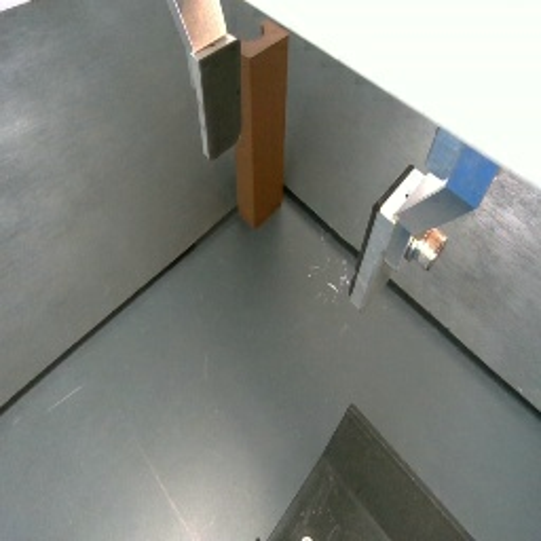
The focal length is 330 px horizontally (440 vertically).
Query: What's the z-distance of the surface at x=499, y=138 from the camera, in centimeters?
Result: 6.6
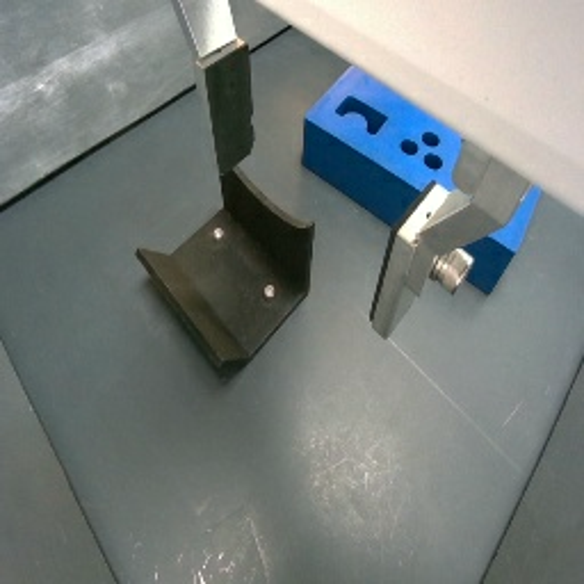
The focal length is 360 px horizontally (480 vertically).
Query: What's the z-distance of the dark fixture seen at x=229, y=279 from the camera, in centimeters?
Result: 34.3
